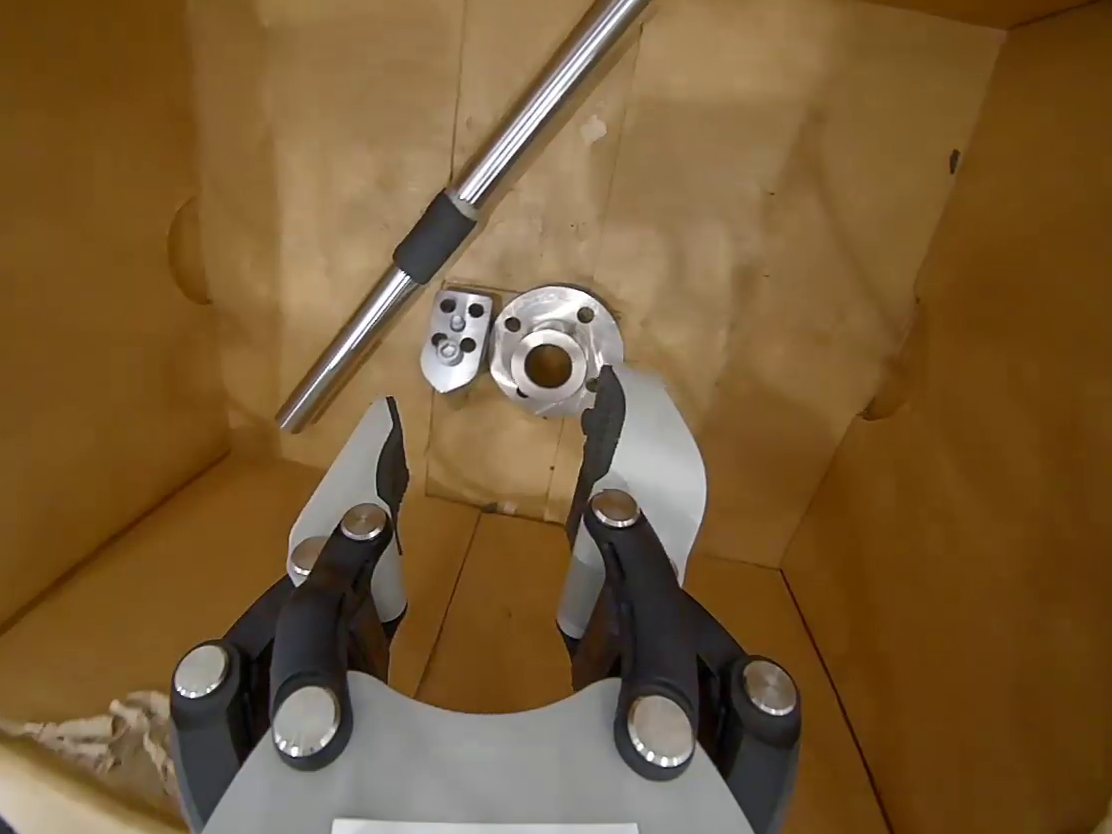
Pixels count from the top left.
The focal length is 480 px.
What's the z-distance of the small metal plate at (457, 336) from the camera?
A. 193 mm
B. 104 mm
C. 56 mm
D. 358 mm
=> A.
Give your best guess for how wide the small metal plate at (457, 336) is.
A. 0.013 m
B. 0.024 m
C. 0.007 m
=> B.
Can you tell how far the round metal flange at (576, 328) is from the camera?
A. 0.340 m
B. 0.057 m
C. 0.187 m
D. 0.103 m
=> C.
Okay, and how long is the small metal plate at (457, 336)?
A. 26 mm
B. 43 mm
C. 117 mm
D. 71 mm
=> B.
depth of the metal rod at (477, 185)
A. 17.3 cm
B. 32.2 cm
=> A.
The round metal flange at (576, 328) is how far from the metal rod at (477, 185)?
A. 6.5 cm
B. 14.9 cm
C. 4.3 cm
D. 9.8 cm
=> A.
